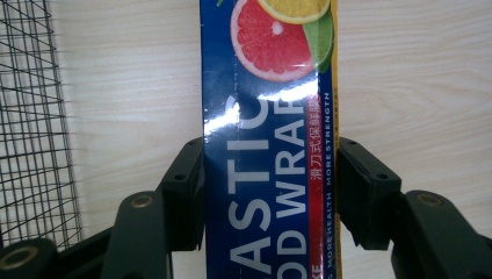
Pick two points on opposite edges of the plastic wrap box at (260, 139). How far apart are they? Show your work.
Real size: about 4.5 cm
Edges: (203, 140), (337, 138)
Size in pixels = sqrt((337 - 203)^2 + (140 - 138)^2) = 134 px
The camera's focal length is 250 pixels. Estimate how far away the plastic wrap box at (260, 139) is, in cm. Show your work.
Depth = focal length * real size / size in pixels = 250 * 4.5 / 134 = 8.4 cm
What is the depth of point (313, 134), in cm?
8.4
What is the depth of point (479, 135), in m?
0.25
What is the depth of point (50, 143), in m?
0.20
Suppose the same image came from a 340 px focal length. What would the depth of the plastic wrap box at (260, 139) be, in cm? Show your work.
Depth = focal length * real size / size in pixels = 340 * 4.5 / 134 = 11.4 cm
